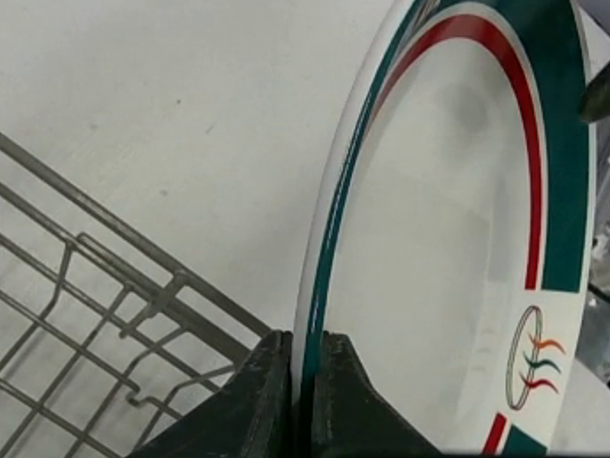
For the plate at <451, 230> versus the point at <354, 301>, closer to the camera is the point at <354, 301>.
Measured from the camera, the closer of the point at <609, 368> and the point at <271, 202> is the point at <271, 202>.
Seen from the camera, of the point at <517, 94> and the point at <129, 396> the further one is the point at <129, 396>.
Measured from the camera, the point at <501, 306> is 24.9 centimetres away.
